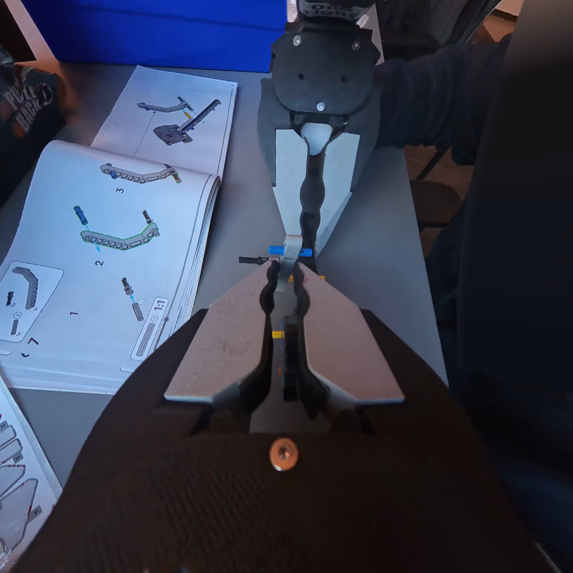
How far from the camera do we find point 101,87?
0.280 m

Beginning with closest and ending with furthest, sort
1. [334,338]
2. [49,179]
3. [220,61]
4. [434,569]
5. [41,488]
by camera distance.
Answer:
[434,569] < [334,338] < [41,488] < [49,179] < [220,61]

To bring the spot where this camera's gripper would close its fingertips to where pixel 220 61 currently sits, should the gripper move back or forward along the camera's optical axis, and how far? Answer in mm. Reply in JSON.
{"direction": "forward", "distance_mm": 180}

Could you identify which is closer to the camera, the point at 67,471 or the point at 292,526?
the point at 292,526

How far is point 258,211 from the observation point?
23.9 cm

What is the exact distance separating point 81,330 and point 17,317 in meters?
0.041

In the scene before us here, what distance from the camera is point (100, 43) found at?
0.931ft

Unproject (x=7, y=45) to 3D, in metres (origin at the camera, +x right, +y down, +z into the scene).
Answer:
(-0.299, -0.259, 0.258)

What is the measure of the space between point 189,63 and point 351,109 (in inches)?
11.48

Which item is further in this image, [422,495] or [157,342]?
[157,342]

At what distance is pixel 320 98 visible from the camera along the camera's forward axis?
0.563 ft

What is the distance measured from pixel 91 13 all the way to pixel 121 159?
215 mm

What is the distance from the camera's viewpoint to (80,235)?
184 mm

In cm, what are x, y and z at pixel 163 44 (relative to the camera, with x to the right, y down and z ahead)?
(-15.3, -30.2, 30.0)

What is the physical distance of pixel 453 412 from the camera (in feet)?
0.200

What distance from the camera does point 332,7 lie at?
0.137m

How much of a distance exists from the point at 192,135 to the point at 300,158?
0.158 meters

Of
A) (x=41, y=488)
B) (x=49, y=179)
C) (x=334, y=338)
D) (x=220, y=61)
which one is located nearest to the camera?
(x=334, y=338)

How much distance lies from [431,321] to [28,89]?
39.5 centimetres

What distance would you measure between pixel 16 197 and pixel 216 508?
0.940 feet

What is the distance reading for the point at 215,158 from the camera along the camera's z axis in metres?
0.259

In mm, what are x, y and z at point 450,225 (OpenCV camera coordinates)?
(206, -76, 302)

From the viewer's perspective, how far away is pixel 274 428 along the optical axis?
15.9 cm

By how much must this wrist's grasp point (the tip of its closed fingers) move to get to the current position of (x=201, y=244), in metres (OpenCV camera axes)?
(-0.071, -0.020, 0.049)

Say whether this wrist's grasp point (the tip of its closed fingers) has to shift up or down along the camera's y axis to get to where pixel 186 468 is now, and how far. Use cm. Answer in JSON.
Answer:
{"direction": "down", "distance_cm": 5.1}

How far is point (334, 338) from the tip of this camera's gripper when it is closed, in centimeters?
7.9

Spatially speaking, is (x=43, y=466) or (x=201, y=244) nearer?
(x=43, y=466)
